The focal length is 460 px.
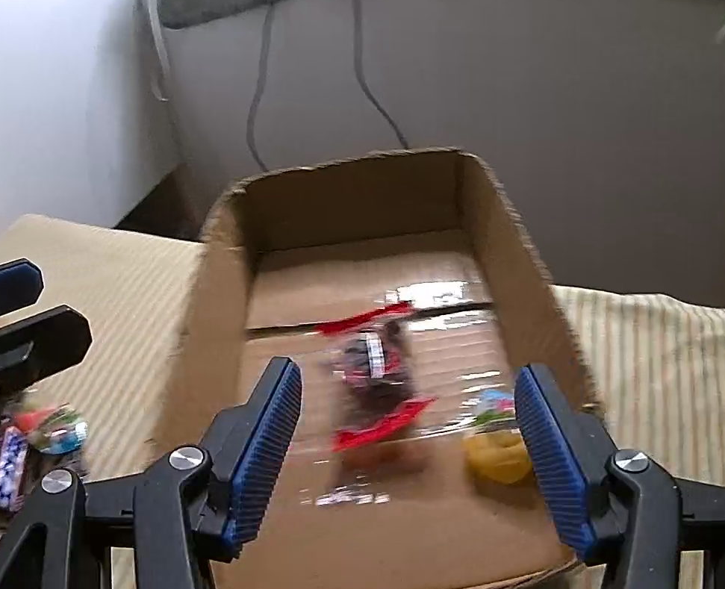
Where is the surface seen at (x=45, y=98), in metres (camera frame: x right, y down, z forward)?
(-0.433, -0.246, 0.467)

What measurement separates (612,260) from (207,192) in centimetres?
67.0

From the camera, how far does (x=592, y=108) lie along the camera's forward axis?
1.479 feet

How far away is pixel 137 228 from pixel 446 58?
1.961 feet

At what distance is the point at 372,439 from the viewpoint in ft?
0.680

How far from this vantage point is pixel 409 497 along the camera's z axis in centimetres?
19.6

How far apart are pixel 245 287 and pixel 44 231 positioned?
0.306 meters

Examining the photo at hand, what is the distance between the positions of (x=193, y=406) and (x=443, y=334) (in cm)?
14.4

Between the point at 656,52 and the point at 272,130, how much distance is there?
51.6 centimetres

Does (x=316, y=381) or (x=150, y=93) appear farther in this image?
(x=150, y=93)

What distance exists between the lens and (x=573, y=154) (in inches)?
19.68

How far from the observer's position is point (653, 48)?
372mm

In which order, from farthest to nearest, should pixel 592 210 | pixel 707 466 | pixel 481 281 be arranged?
pixel 592 210 → pixel 481 281 → pixel 707 466

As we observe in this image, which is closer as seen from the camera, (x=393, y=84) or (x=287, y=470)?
(x=287, y=470)

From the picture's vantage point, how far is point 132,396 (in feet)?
0.866

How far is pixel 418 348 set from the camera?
0.259 m

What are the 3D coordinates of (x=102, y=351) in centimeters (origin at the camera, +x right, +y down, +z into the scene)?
(-18.8, 4.4, 29.3)

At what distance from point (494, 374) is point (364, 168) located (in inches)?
6.25

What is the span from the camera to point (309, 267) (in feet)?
1.044

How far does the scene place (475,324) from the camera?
0.868 ft

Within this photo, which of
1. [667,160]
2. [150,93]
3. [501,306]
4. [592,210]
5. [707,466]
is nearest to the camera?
[707,466]

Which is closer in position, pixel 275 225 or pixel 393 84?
pixel 275 225

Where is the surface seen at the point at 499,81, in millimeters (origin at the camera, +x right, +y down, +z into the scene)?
(155, -245, 473)
